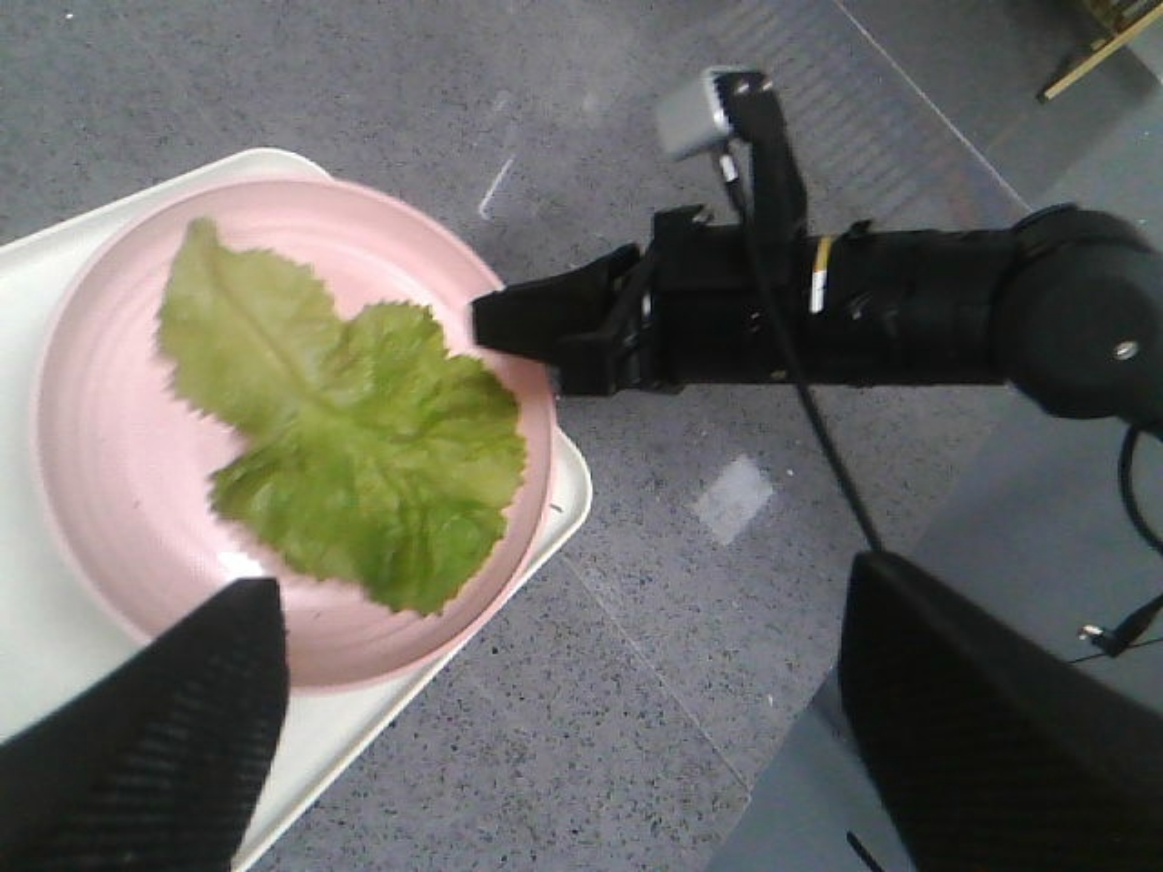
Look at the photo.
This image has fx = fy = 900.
Would you mind estimating how wide the lettuce at x=377, y=473 is? Give it in cm. Tell me briefly.

Somewhere near 14.4 cm.

How far away from the viewer does the lettuce at x=377, y=473 sit? Give it in cm. Tell me briefly.

It's 36.6 cm away.

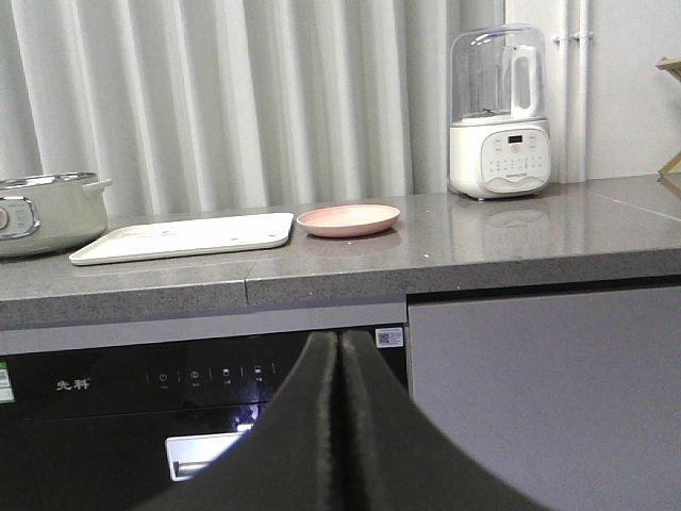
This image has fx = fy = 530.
Would you mind estimating how wide the white blender at x=500, y=151 is? Give it in cm. Tell me briefly.

Somewhere near 20.9 cm.

How far away from the viewer does the pink plate at x=336, y=215 sit? Give it in cm. Tell me briefly.

It's 107.3 cm away.

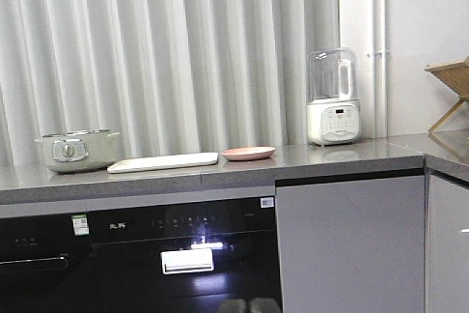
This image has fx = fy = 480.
How far away from the viewer does the white blender at x=333, y=104 sit? Give it in cm. Tell me briefly.

It's 182.6 cm away.

